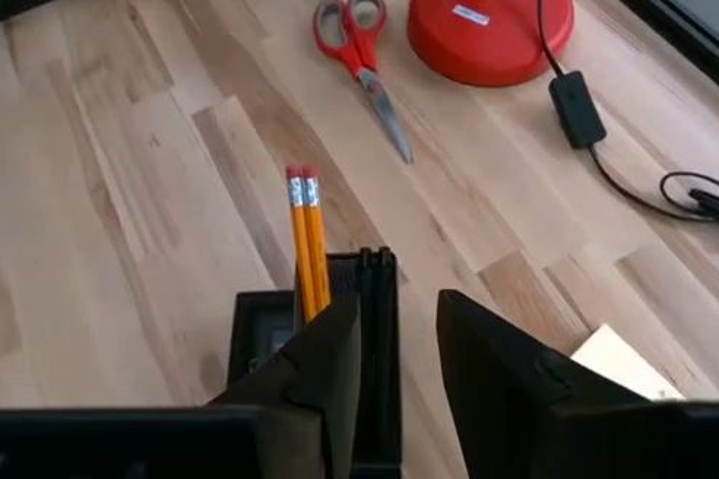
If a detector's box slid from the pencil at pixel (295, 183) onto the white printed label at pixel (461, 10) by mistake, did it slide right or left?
Right.
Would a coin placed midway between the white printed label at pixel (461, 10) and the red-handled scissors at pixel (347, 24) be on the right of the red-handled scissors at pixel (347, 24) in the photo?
Yes.
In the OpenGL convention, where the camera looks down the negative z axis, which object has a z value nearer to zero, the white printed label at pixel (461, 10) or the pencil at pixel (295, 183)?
The pencil.
